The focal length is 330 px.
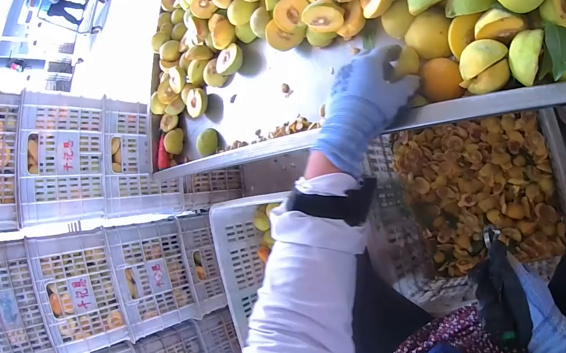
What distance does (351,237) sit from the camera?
301 mm

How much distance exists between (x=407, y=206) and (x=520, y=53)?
18.61 inches

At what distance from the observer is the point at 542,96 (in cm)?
23.8

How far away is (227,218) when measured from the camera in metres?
0.94

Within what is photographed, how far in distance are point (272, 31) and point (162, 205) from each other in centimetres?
71.9

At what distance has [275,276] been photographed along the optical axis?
30.0cm

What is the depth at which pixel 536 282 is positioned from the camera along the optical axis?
0.25m

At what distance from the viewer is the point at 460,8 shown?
27.1cm

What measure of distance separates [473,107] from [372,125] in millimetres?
109

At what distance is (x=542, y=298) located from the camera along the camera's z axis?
23.7cm

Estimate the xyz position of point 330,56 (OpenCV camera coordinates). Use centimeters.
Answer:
(6.4, -18.0, 46.8)

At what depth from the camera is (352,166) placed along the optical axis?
304 mm

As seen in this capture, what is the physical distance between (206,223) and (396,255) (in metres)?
0.73

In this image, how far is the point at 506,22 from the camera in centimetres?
24.0

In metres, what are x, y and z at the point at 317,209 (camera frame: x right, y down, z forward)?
(0.031, 0.030, 0.298)

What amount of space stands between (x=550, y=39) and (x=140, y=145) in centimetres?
99.4

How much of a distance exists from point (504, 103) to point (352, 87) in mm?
156

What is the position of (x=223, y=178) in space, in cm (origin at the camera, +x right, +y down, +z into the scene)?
(-22.0, 0.9, 118.4)
